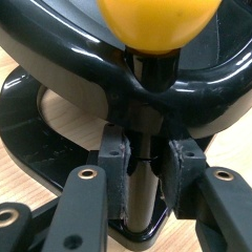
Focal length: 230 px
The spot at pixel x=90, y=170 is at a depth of seven centimetres.
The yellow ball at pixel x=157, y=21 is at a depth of six centimetres.
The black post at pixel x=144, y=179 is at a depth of nine centimetres.
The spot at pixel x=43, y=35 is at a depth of seven centimetres.
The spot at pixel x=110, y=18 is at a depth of six centimetres.
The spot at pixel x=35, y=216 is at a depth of six centimetres.
